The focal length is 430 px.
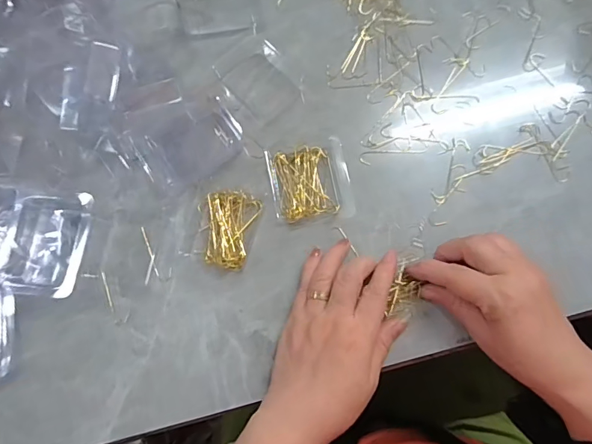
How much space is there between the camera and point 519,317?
11.78 inches

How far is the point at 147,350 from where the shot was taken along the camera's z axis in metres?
0.363

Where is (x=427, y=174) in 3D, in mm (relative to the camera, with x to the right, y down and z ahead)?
(120, -44, 392)

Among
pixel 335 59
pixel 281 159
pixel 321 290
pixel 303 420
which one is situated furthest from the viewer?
pixel 335 59

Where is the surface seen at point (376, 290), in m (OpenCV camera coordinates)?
(0.062, 0.053, 0.331)

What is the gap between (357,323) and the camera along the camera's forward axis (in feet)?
1.046

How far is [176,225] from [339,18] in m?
0.269

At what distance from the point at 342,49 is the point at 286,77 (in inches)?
2.56

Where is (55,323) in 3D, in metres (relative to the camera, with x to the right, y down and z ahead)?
(-0.207, 0.087, 0.370)

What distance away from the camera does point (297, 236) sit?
0.382 meters

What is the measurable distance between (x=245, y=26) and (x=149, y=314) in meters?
0.302

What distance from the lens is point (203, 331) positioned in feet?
1.197

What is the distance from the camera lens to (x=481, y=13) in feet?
1.447

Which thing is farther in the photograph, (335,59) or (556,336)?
(335,59)

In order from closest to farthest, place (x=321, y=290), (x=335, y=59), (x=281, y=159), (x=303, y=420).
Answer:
1. (x=303, y=420)
2. (x=321, y=290)
3. (x=281, y=159)
4. (x=335, y=59)

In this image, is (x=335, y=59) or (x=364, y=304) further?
(x=335, y=59)

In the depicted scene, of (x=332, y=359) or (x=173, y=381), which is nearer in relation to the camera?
(x=332, y=359)

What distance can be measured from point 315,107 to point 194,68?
0.129 metres

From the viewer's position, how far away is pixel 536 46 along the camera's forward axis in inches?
16.85

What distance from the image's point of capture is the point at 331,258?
357mm

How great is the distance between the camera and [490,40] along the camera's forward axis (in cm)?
43.0

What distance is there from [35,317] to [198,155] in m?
0.201

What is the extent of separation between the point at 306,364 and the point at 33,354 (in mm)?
236
